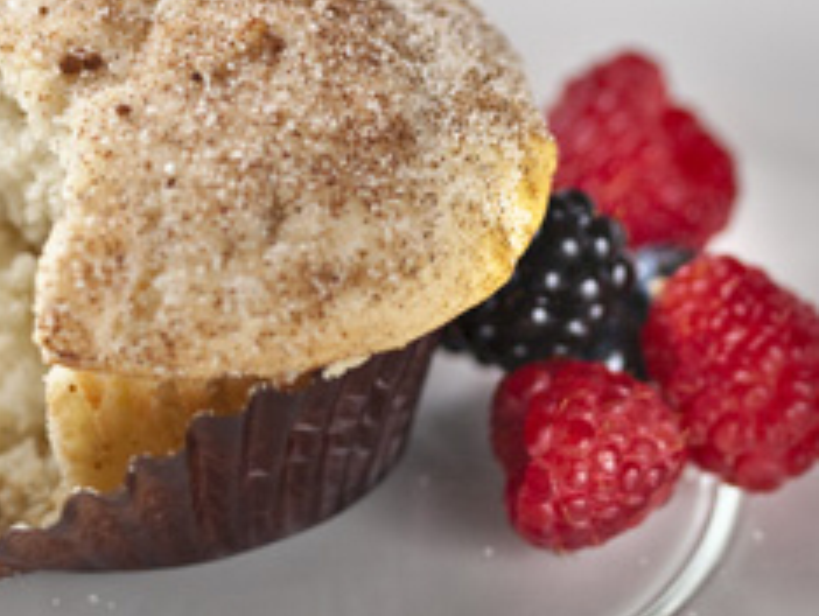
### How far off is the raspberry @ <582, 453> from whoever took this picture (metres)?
0.357

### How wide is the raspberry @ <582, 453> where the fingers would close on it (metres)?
0.019

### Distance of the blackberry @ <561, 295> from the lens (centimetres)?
37.0

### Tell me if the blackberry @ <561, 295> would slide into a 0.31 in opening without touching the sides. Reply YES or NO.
NO

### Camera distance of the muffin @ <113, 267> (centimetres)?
34.1

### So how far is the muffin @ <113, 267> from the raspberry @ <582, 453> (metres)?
0.052

